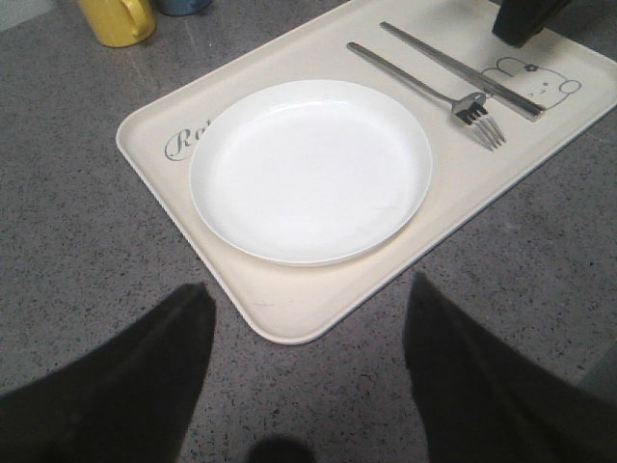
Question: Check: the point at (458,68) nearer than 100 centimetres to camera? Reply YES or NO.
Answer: YES

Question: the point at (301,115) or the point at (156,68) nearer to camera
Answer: the point at (301,115)

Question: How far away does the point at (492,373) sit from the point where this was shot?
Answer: 8 centimetres

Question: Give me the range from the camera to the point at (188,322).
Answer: 10 centimetres

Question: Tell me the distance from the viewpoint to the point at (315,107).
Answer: 42 centimetres

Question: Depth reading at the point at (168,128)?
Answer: 42 centimetres

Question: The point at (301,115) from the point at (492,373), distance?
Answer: 36 centimetres

